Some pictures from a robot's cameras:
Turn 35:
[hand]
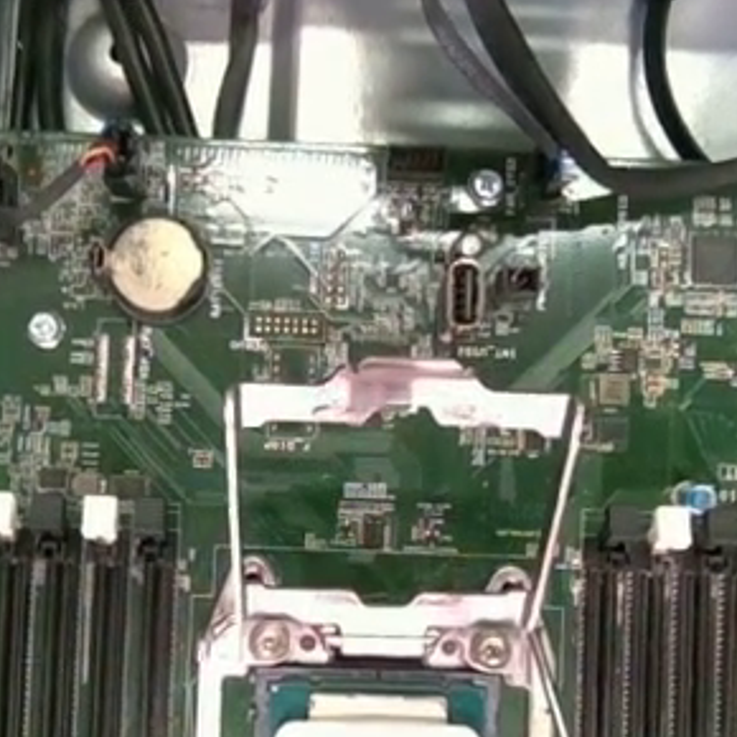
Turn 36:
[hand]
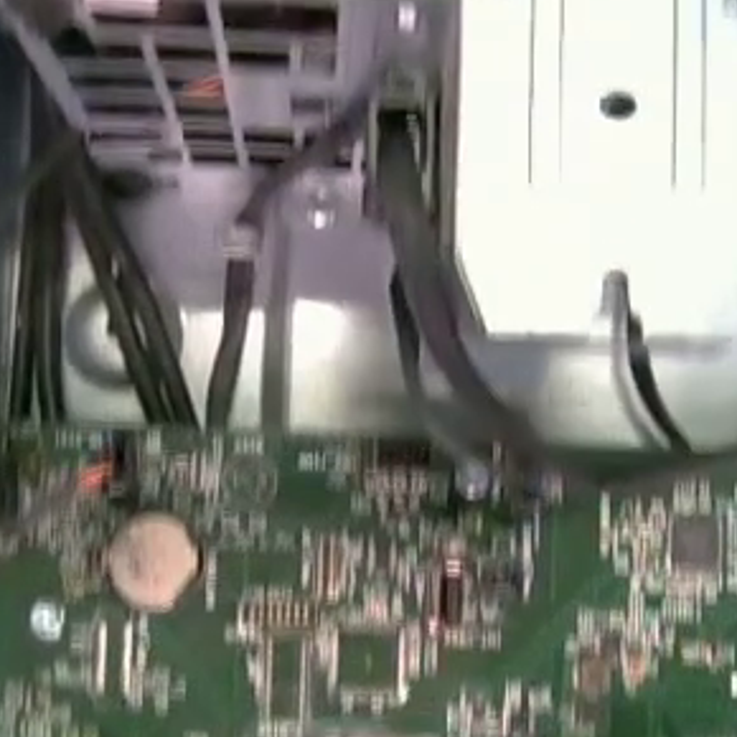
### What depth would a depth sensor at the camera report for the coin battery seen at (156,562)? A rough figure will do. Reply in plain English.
It's about 9 in away.

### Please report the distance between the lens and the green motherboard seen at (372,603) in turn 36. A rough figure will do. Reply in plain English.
That's 9 in.

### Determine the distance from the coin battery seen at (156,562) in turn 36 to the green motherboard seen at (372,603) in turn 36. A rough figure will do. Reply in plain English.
2 in or so.

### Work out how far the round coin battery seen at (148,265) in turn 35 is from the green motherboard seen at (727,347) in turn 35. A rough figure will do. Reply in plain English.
About 5 in, straight-line.

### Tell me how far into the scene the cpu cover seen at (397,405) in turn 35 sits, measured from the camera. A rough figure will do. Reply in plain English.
About 9 in.

